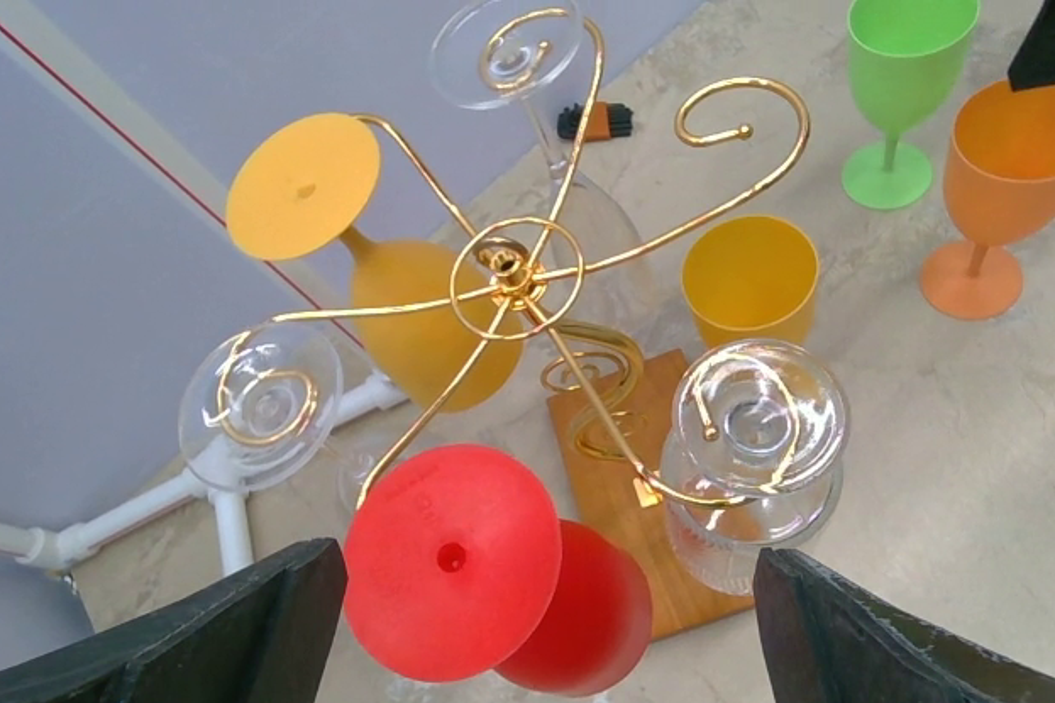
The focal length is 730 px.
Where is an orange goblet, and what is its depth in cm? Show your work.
Location: (1027, 139)
Opposite edges: (946, 164), (1050, 220)
Span in pixels = √((1050 − 946)² + (220 − 164)²) = 118 px
Physical span ≈ 7.4 cm
Distance from the camera = focal length × physical span ÷ span in pixels = 730 × 7.4 ÷ 118 = 45.8 cm
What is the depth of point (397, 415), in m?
0.67
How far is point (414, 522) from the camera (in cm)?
23.9
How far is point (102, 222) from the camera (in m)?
0.54
